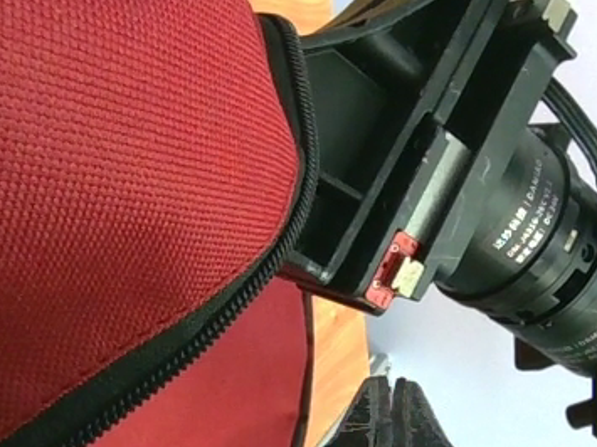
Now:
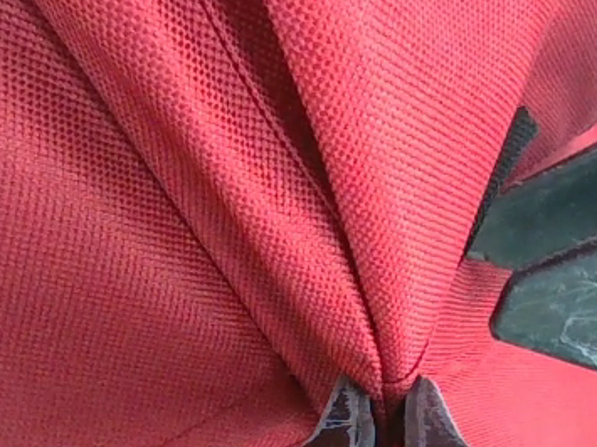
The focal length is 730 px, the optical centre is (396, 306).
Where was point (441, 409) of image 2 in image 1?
moved
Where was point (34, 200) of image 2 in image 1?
out of view
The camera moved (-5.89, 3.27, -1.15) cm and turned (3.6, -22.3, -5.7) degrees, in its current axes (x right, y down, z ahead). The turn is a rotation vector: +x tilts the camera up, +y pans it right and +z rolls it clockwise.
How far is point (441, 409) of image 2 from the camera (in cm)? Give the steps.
In image 1: it moved, so can't triangulate
Estimated depth ~ 12.3 cm
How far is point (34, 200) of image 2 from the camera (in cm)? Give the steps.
In image 1: out of view, so can't triangulate
Estimated depth ~ 12.8 cm
